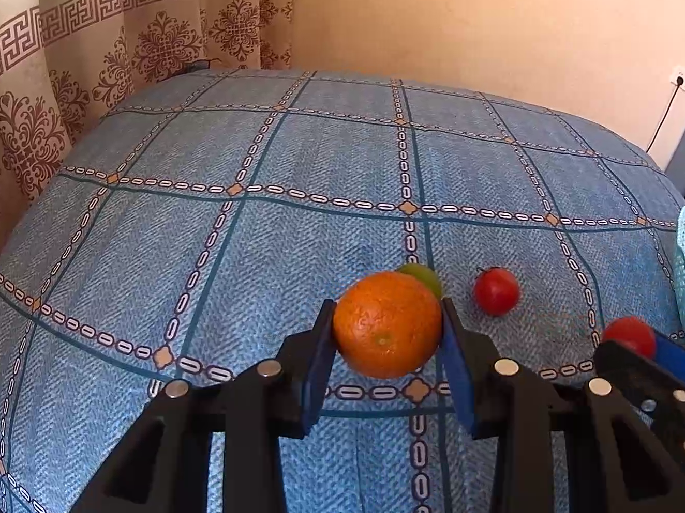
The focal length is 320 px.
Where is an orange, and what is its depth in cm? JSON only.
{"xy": [386, 317], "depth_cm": 9.7}
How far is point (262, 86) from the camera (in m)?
0.345
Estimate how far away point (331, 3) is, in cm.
79.6
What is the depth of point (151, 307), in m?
0.136
